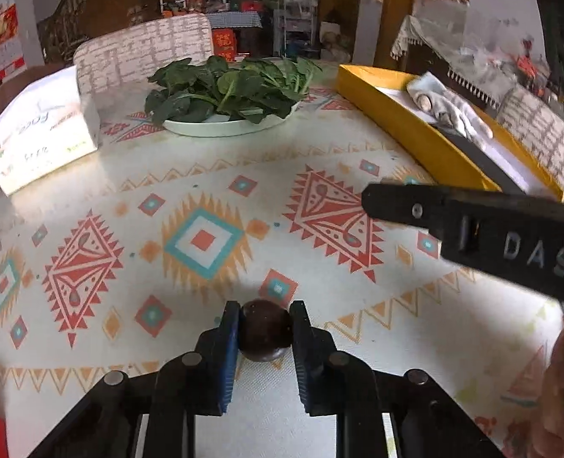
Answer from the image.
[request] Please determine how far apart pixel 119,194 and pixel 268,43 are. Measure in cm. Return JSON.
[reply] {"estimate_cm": 386.3}
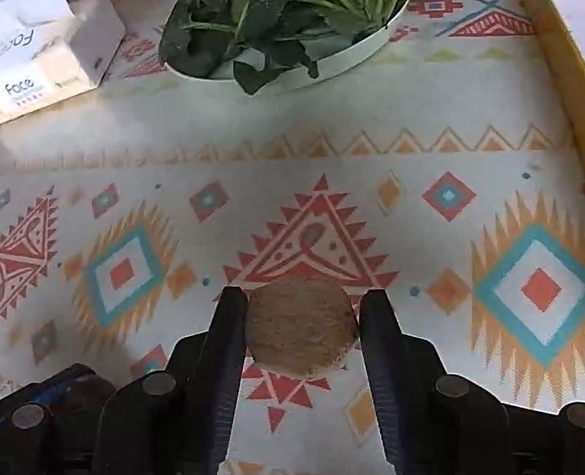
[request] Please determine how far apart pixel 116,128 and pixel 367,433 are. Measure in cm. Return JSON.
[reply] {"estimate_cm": 24.3}
